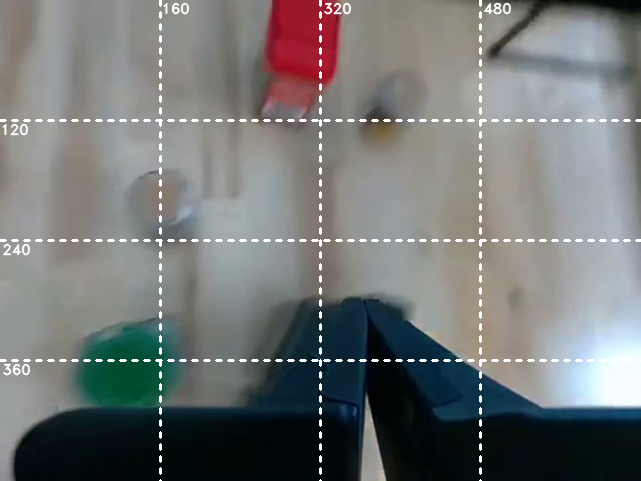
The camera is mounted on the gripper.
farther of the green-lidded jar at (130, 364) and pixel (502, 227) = pixel (502, 227)
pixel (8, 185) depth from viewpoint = 29.6 centimetres
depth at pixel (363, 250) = 36.0 centimetres
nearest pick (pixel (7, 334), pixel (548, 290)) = pixel (7, 334)
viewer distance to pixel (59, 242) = 29.9 centimetres
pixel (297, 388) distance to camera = 6.2 centimetres
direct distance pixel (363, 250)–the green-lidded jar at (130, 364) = 20.8 centimetres
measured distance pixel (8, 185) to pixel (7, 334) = 10.2 centimetres
